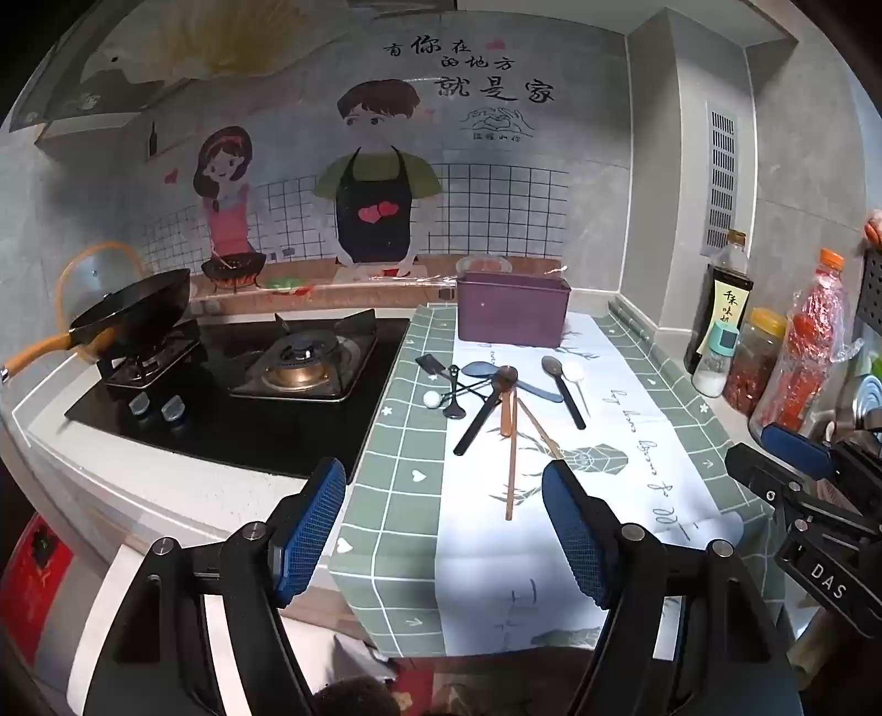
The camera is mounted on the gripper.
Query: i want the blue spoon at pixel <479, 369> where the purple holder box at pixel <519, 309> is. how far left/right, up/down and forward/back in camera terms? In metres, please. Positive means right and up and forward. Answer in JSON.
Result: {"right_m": 0.072, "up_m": 0.098, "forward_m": 0.053}
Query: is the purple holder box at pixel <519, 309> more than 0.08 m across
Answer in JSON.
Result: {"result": true}
